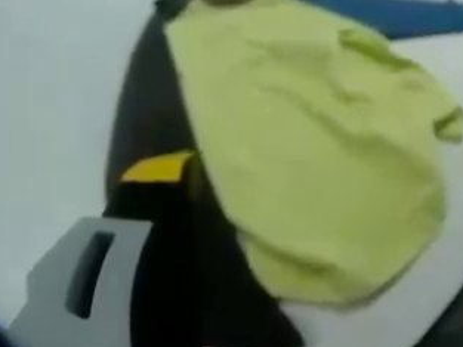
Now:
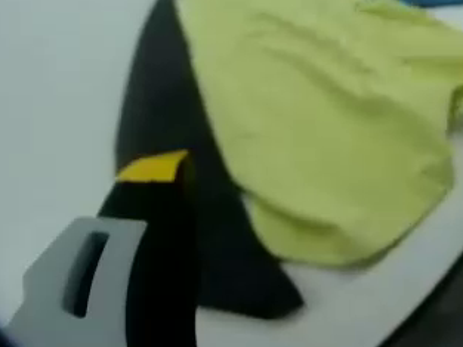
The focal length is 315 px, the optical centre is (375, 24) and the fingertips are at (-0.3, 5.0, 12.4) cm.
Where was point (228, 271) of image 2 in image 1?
[227, 310]
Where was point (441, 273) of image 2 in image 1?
[440, 307]
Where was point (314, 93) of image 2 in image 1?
[305, 127]
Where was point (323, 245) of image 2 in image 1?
[320, 285]
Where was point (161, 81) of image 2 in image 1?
[152, 113]
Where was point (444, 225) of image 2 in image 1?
[442, 259]
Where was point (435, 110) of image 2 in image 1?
[427, 142]
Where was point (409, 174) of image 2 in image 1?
[403, 210]
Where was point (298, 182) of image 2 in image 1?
[293, 221]
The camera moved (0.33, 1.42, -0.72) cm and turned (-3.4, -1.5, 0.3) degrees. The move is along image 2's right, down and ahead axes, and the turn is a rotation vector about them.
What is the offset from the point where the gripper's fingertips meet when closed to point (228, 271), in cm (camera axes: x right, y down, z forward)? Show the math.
Same point in image 1: (227, 310)
Lens distortion: too large to triangulate
Estimated depth ≈ 13.2 cm
Right of the camera ≈ -9.0 cm
Down from the camera ≈ 15.2 cm
From the fingertips = (right, down, depth) − fingertips = (-9.0, 15.2, 13.2) − (-0.3, 5.0, 12.4) = (-8.7, 10.2, 0.8) cm
If I closed now, would that point be between the fingertips? no
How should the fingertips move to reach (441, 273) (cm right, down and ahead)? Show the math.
Same point in image 1: (440, 307)
Lens distortion: too large to triangulate
Estimated depth ≈ 17.0 cm
Right of the camera ≈ 4.7 cm
Down from the camera ≈ 18.0 cm
From the fingertips = (right, down, depth) − fingertips = (4.7, 18.0, 17.0) − (-0.3, 5.0, 12.4) = (5.0, 13.0, 4.6) cm
If I closed now, would that point be between the fingertips? no
